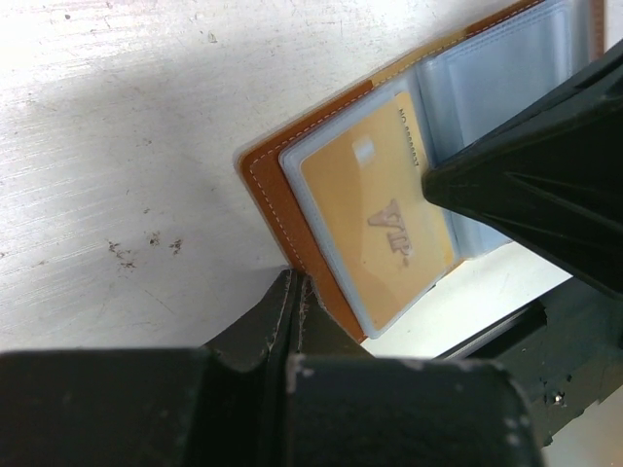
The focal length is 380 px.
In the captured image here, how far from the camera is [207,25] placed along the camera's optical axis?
0.365 feet

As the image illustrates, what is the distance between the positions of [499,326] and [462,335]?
0.039 metres

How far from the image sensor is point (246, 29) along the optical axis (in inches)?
4.58

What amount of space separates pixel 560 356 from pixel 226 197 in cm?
28.2

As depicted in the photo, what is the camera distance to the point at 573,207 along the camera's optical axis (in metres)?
0.115

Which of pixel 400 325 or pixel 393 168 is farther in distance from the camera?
pixel 400 325

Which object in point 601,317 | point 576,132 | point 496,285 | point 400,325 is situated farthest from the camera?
point 601,317

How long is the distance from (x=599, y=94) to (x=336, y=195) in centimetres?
8.0

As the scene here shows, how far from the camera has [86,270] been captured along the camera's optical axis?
11.7cm

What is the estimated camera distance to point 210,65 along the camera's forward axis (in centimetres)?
11.5

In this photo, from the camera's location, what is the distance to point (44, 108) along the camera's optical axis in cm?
10.0

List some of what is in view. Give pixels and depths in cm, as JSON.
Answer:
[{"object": "credit card", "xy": [374, 209], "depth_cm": 14.9}]

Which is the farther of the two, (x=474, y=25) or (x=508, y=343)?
(x=508, y=343)

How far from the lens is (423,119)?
0.150m

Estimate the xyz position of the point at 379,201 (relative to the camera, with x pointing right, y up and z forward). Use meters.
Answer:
(0.027, 0.014, 0.149)

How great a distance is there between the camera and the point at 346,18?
5.08 inches

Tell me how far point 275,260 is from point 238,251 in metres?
0.015

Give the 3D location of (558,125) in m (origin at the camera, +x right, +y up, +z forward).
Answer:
(0.067, 0.030, 0.102)
